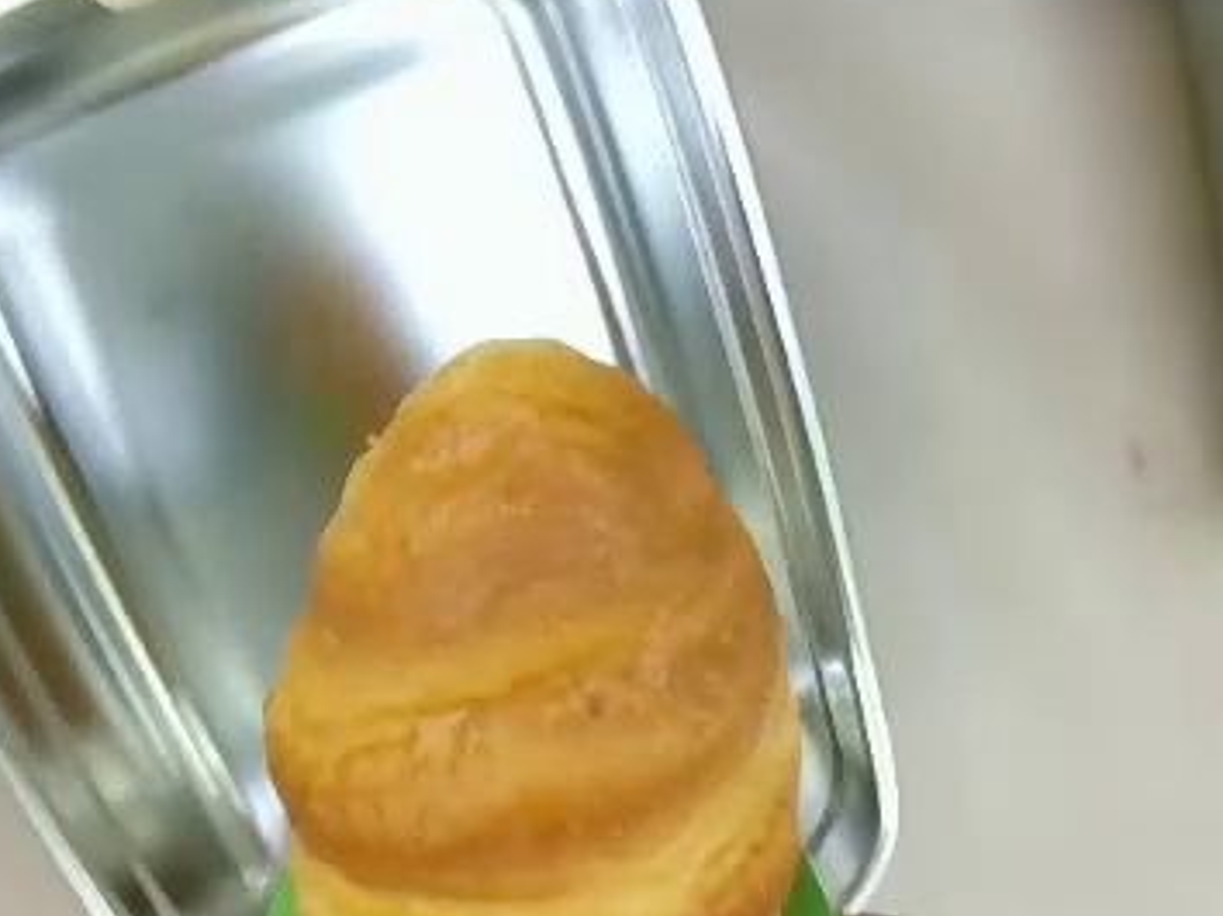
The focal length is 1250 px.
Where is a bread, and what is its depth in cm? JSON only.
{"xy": [533, 782], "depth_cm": 9.7}
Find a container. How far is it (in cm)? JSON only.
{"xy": [12, 195], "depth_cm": 19.4}
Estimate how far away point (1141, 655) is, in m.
0.261
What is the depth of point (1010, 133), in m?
0.214
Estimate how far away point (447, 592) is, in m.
0.101
